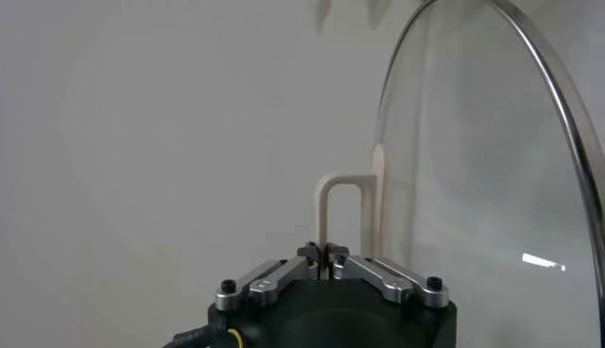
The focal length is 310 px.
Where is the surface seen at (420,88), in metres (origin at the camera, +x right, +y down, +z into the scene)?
(0.213, -0.164, 0.575)

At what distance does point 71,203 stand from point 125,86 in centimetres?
26.8

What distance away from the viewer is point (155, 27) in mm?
589

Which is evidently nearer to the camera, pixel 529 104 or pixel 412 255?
pixel 529 104

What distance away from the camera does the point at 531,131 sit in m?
0.262

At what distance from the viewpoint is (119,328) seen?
66.0 cm

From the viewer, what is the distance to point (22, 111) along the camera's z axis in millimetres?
615

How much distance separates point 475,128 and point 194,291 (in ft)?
1.952

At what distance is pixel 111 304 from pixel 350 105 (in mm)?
648

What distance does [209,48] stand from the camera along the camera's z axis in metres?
0.591

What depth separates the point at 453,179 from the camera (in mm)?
418

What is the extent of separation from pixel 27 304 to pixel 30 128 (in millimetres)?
375

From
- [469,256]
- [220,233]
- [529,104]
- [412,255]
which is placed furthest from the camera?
[220,233]

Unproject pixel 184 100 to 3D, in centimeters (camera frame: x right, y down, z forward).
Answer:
(-23.5, -14.8, 60.3)

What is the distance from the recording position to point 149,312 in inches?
25.72

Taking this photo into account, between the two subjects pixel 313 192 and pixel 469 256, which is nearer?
pixel 469 256

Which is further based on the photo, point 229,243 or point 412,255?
point 229,243

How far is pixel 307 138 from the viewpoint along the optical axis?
0.603 m

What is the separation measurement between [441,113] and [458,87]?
0.193 feet

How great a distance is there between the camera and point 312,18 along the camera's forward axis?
581mm

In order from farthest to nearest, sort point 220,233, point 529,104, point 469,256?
point 220,233 > point 469,256 > point 529,104

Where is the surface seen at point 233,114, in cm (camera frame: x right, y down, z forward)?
(-14.1, -12.1, 60.5)

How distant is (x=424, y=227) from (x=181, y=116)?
49.7cm
